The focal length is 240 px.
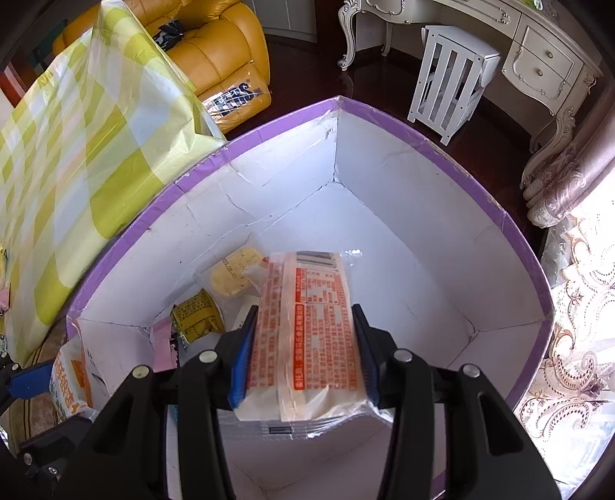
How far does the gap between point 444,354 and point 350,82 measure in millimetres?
1338

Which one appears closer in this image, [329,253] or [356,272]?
[329,253]

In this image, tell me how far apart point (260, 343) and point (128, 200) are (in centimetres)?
12.2

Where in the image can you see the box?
(442,149)

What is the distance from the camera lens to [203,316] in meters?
0.212

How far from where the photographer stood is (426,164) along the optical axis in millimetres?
150

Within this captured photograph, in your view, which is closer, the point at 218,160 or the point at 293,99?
the point at 218,160

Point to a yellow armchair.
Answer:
(215, 50)

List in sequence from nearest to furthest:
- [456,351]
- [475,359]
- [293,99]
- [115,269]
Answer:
[115,269], [475,359], [456,351], [293,99]

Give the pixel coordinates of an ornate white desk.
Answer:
(538, 57)

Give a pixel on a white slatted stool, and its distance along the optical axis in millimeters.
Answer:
(449, 84), 593 millimeters

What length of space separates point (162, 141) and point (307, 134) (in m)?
0.112

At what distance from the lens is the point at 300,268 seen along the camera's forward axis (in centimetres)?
12.8

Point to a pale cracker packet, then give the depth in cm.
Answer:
[235, 277], 21.4 cm

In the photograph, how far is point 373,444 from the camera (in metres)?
0.159

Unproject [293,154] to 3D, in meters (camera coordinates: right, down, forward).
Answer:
(-0.011, -0.083, 0.188)

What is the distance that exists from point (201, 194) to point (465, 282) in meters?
0.235

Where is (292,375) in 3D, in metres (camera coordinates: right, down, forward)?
(-0.005, 0.044, 0.077)

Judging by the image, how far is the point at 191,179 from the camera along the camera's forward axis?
14.6cm

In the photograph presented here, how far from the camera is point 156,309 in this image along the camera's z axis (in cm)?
21.2

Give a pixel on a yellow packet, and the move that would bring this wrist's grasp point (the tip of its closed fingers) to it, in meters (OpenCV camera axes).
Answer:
[196, 315], offset (-0.110, 0.024, 0.081)

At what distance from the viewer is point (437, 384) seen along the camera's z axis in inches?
2.56

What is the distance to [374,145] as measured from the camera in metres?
0.176
